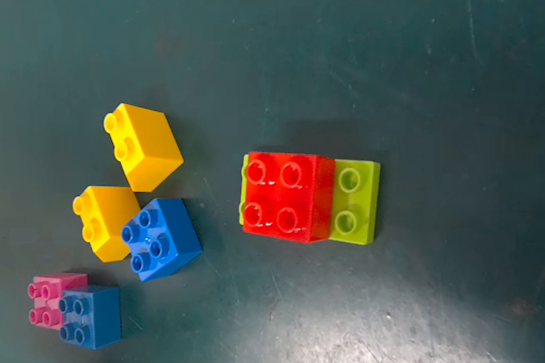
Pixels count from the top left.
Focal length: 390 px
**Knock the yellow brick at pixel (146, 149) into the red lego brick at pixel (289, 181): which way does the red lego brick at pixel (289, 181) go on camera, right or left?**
right

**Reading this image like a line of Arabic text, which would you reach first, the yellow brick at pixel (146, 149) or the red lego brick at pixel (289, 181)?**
the red lego brick

